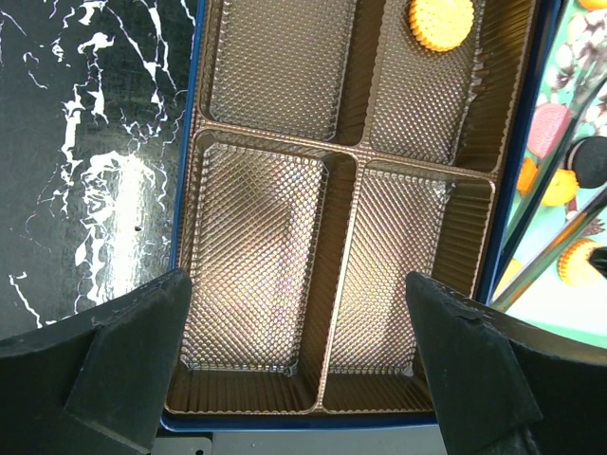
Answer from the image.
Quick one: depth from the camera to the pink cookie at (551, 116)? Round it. Close to 31 centimetres.
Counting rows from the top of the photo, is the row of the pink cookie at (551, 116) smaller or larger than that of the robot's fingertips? The row number is smaller for the pink cookie at (551, 116).
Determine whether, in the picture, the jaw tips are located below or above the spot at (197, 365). The jaw tips appear above the spot at (197, 365) in the picture.
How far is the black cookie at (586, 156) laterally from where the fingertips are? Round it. For the black cookie at (586, 156): 25 centimetres to the right.
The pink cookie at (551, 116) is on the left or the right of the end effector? I'm going with right.
